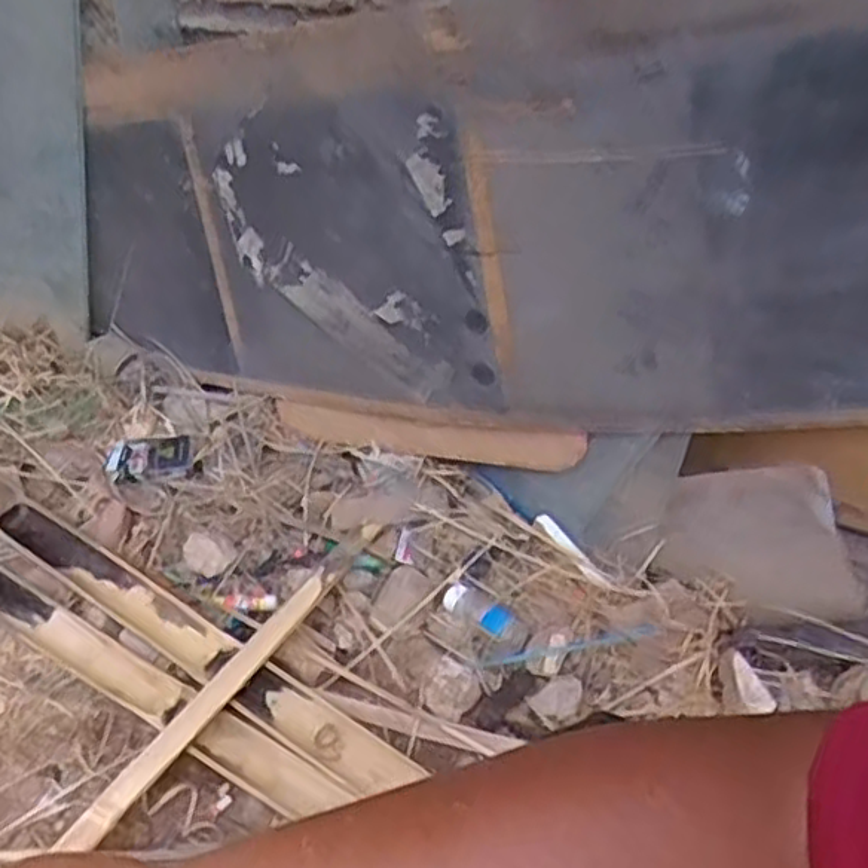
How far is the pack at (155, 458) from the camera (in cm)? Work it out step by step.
Edges: (104, 464), (194, 457)
Real size ≈ 11.6 cm
Size in the image = √((194 − 104)² + (464 − 457)²) = 90 px
Focal length ≈ 890 px
Distance from the camera = focal length × real size ÷ size in the image = 890 × 11.6 ÷ 90 = 114.7 cm
